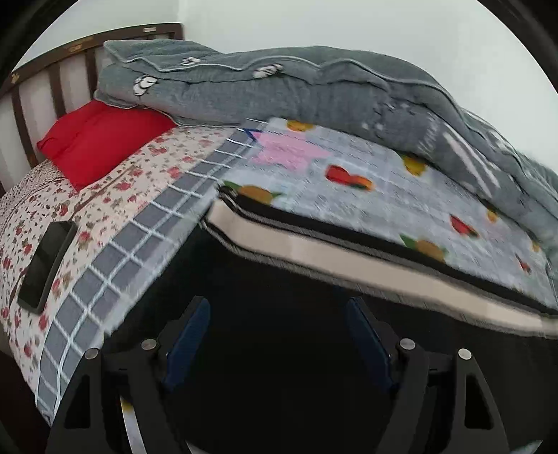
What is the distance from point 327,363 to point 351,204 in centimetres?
21.0

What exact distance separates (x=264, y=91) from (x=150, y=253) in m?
0.384

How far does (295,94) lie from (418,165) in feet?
0.958

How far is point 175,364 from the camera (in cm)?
6.2

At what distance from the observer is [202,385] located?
12.3cm

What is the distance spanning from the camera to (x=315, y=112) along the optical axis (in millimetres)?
419

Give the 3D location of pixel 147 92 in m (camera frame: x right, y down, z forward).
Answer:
(-0.296, -0.313, 0.365)

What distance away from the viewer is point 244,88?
0.397m

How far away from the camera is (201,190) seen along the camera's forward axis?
281mm

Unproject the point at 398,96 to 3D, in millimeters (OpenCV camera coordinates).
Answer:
(252, -284, 358)

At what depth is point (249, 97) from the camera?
404 mm

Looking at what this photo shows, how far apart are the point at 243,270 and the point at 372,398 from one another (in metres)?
0.159

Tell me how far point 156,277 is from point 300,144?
315 millimetres

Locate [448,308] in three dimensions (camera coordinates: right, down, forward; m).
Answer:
(0.176, 0.080, 0.165)

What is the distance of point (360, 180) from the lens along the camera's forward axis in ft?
1.119

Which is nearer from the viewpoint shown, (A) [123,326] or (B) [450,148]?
(A) [123,326]

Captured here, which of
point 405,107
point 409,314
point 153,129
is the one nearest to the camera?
point 409,314

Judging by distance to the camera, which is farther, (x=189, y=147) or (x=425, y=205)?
(x=189, y=147)

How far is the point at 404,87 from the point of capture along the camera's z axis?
0.342m

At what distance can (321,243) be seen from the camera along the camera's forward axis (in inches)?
8.13

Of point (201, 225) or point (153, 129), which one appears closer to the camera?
point (201, 225)

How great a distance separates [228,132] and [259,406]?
1.471 feet

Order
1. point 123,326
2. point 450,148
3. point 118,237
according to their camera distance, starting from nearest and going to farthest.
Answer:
point 123,326 → point 118,237 → point 450,148
